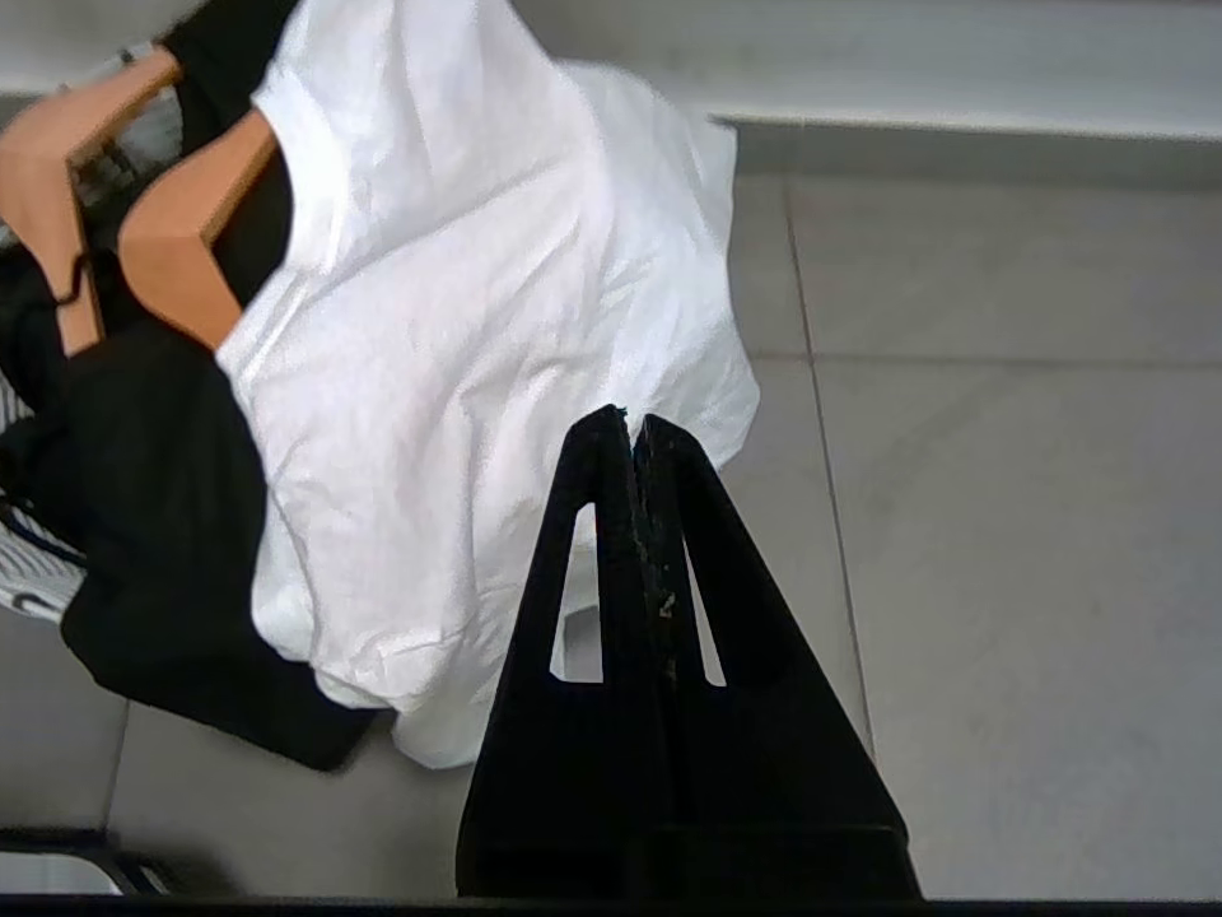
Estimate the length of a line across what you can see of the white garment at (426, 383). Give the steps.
Physical span ≈ 24.8 cm
Endpoints: (232, 383), (754, 383)
Span in the image = 754 − 232 = 522 px
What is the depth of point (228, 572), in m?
0.373
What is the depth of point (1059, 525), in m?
0.755
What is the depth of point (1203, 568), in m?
0.746
